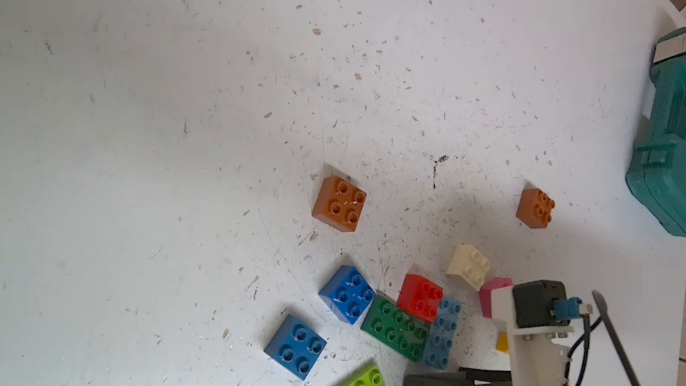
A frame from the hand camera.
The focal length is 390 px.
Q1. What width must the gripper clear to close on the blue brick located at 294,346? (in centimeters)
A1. approx. 4 centimeters

